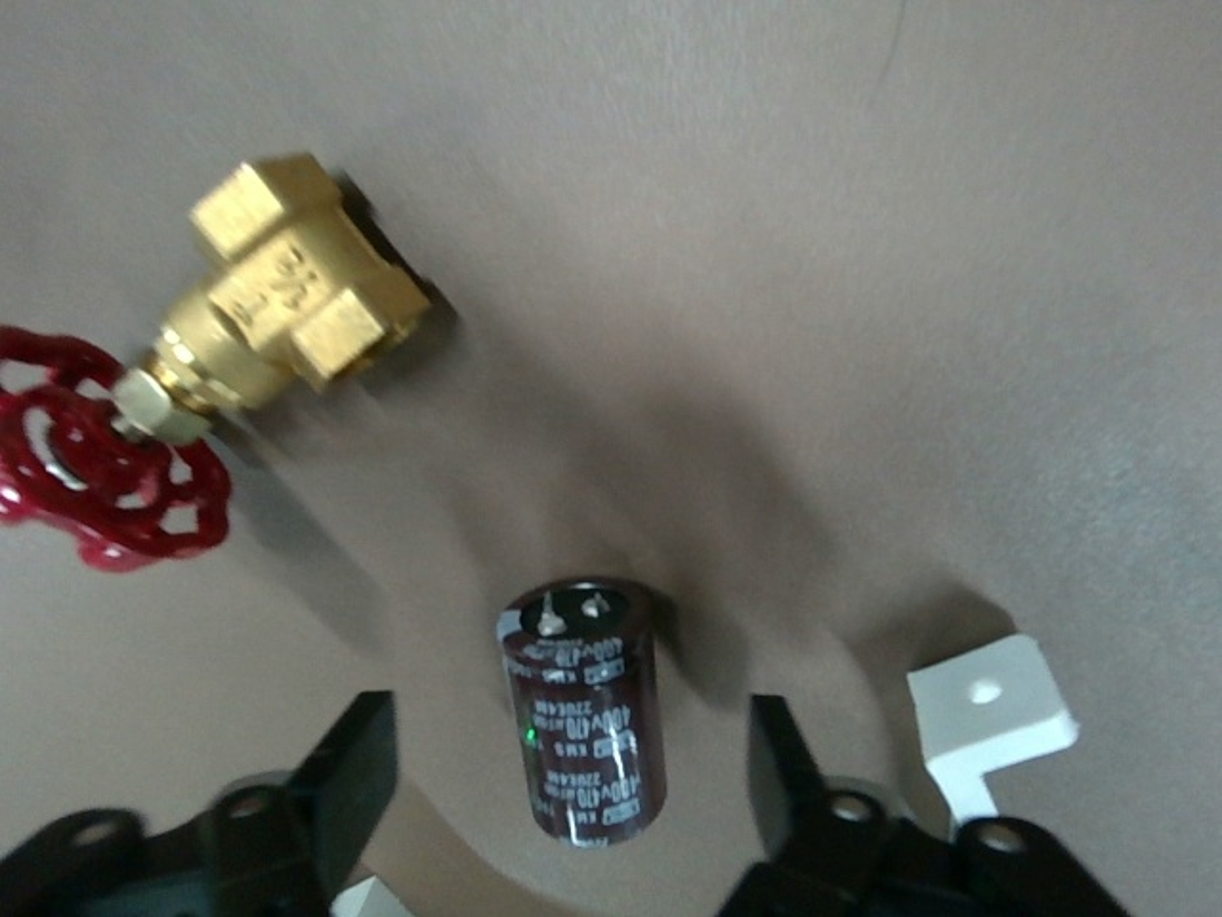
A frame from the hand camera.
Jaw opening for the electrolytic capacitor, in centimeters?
2.7
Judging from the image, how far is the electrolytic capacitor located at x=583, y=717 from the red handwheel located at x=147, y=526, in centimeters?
8.5
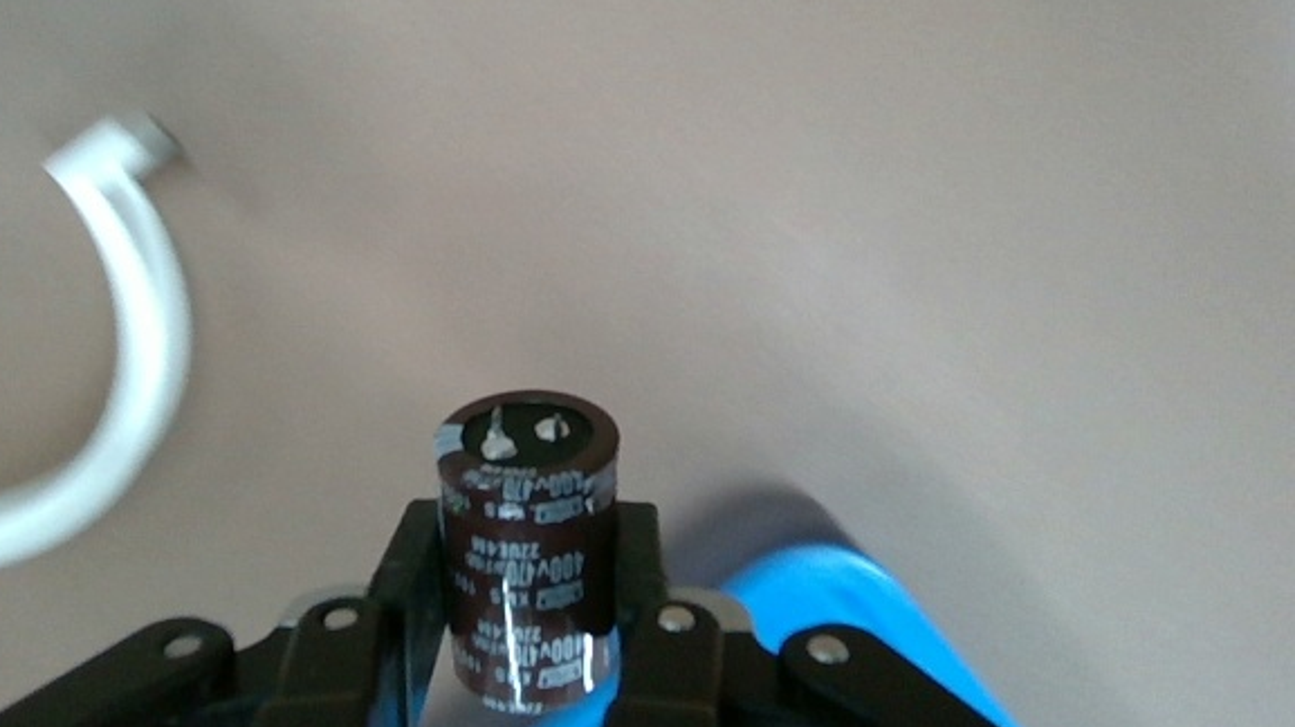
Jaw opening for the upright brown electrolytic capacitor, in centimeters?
2.8
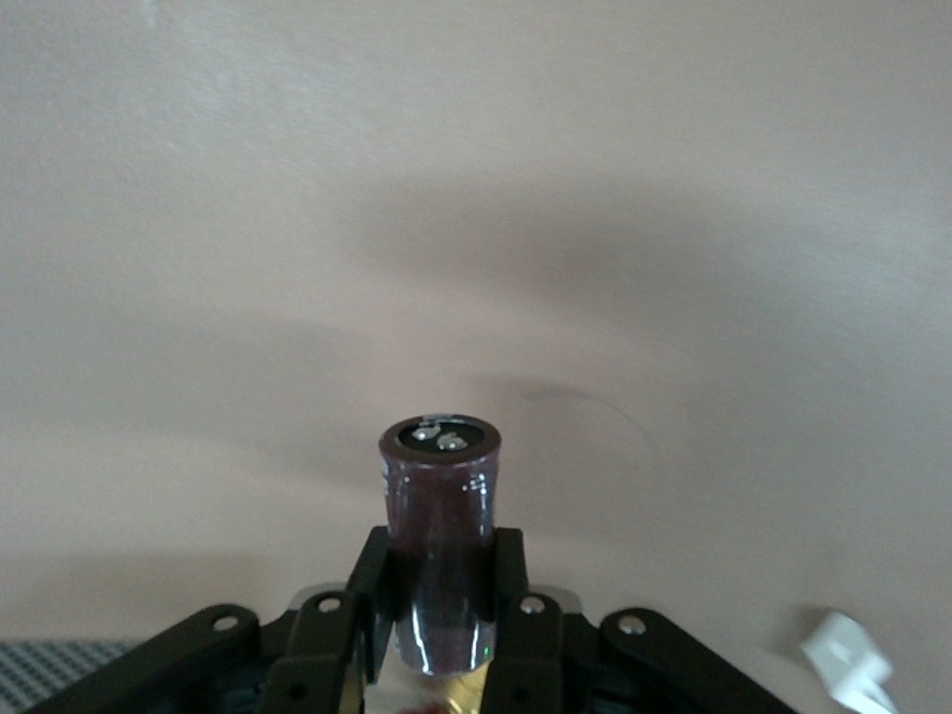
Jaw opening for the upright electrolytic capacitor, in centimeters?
2.4
